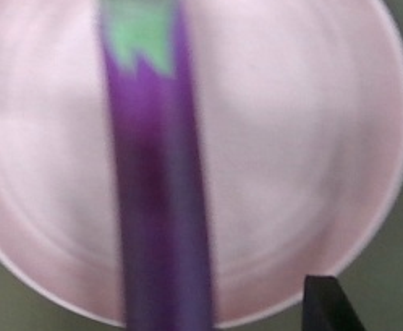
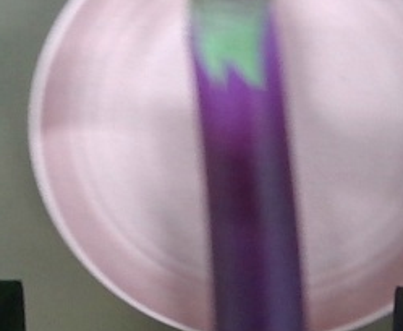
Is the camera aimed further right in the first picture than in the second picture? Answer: yes
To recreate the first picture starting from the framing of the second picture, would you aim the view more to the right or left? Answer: right
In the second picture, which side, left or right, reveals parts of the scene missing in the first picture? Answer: left
